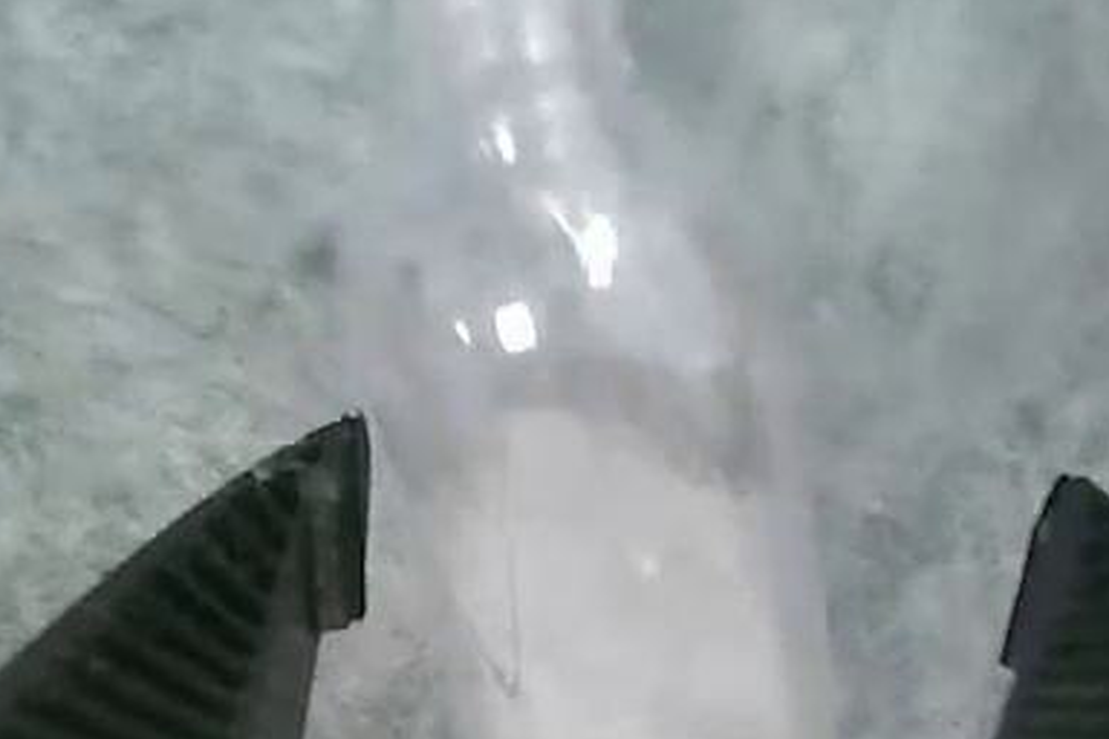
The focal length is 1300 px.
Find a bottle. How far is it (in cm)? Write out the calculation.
Pixel: (579, 405)
Edges: (393, 505), (788, 418)
Apparent size = sqrt((788 - 393)**2 + (505 - 418)**2) = 404 px
Actual size ~ 5.0 cm
Distance from the camera = focal length * actual size / apparent size = 1300 * 5.0 / 404 = 16.1 cm
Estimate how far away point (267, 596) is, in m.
0.11
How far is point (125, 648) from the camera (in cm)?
9.9
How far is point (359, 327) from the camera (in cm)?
15.4
